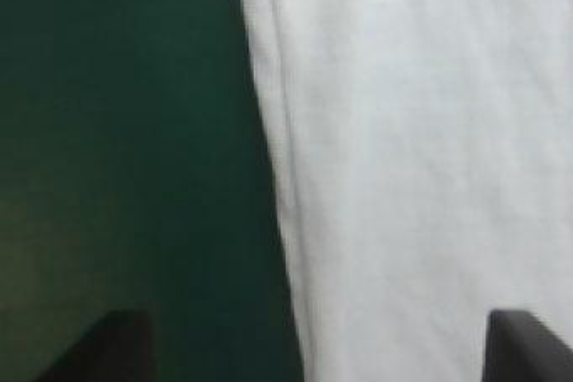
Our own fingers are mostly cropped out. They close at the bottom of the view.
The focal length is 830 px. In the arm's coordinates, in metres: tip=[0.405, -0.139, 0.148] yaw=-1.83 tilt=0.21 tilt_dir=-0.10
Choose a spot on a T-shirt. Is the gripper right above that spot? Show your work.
T-shirt: pixel (551, 19)
Where the gripper would land: (332, 244)
Error right in the picture ≈ 0.049 m
Error up in the picture ≈ 0.048 m
Picture right, in the arm's axes = (cos(yaw), sin(yaw)) = (cos(-1.83), sin(-1.83)) = (-0.256, -0.967)
Picture up, in the arm's axes = (-sin(yaw), cos(yaw)) = (0.967, -0.256)
Move = error right × picture right + error up × picture up = 0.049 × (-0.256, -0.967) + 0.048 × (0.967, -0.256) = (0.034, -0.060) m
New position = tip + move = (0.405, -0.139) + (0.034, -0.060) = (0.439, -0.199) m
Distance to move = √(0.034² + (-0.060)²) = 0.069 m
Lined up (within 0.02 m)? 0.069 ≥ 0.02, so no
